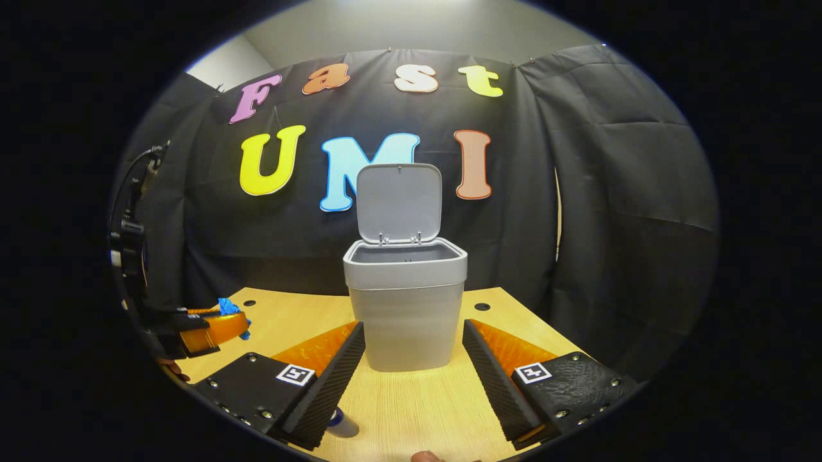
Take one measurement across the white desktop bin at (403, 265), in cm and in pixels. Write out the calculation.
Real size ~ 18.6 cm
Edge pixels: (343, 267), (466, 267)
Size in pixels = 466 - 343 = 123 px
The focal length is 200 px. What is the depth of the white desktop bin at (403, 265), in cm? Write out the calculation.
Distance = focal length * real size / size in pixels = 200 * 18.6 / 123 = 30.2 cm
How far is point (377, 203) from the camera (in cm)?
43.6
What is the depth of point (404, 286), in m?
0.291
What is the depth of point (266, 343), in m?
0.348
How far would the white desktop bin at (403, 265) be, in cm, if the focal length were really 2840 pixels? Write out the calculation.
Distance = focal length * real size / size in pixels = 2840 * 18.6 / 123 = 429.5 cm
